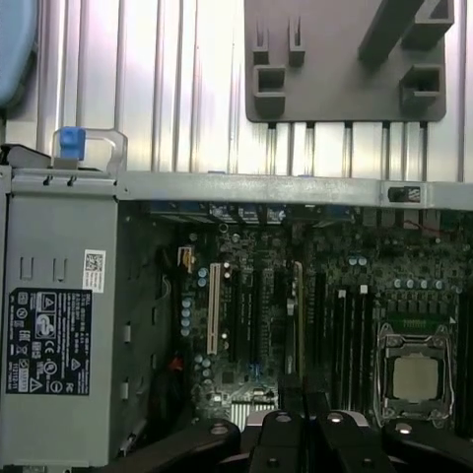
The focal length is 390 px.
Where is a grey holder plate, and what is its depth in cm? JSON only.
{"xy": [315, 64], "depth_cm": 40.0}
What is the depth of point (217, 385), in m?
0.380
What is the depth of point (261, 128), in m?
0.405
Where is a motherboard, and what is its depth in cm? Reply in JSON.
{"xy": [342, 296], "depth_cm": 36.6}
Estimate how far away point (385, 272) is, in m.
0.386
